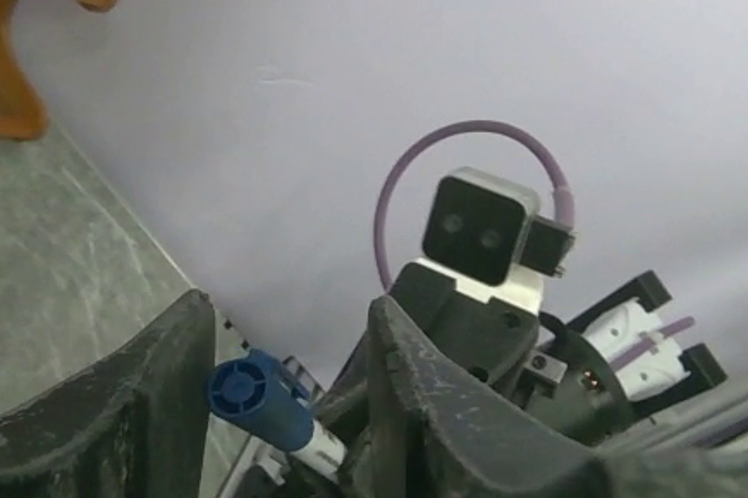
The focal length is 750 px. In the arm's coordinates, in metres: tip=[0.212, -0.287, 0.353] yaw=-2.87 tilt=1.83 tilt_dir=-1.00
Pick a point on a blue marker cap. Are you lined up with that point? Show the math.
Blue marker cap: at (255, 392)
Going straight down, the gripper lands: below the image
Gap right in the image ≈ 0.002 m
Gap up in the image ≈ -0.017 m (as if seen from straight overhead; perspective puts the point's pixel above the landing spot)
Image right, in the arm's axes = (cos(yaw), sin(yaw)) = (cos(-2.87), sin(-2.87)) = (-0.963, -0.268)
Image up, in the arm's axes = (-sin(yaw), cos(yaw)) = (0.268, -0.963)
Move = gap right * image right + gap up * image up = 0.002 * (-0.963, -0.268) + (-0.017) * (0.268, -0.963) = (-0.006, 0.016) m
New position = tip + move = (0.212, -0.287) + (-0.006, 0.016) = (0.206, -0.271) m
Distance to move = sqrt((-0.006)^2 + 0.016^2) = 0.017 m
Lined up (within 0.02 m)? 0.017 < 0.02, so yes
